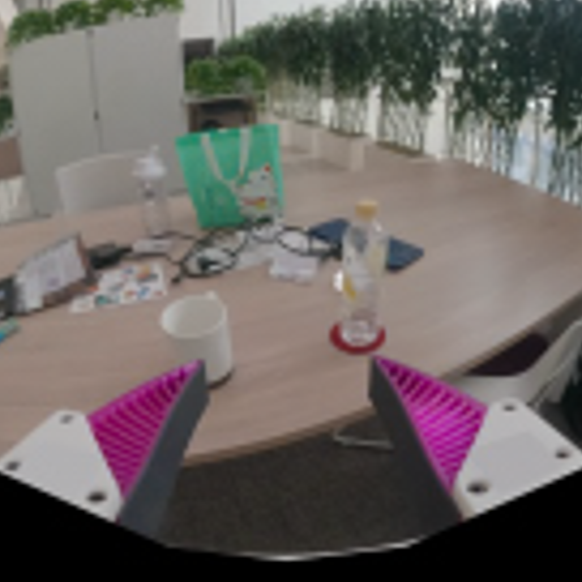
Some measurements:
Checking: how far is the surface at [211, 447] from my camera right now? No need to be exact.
Roughly 43 centimeters from the viewpoint.
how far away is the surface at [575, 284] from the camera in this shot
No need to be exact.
65 centimeters or so.
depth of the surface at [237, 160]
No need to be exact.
It's roughly 90 centimeters from the lens.
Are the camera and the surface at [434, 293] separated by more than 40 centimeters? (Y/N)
Y
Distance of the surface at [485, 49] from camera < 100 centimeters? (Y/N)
N
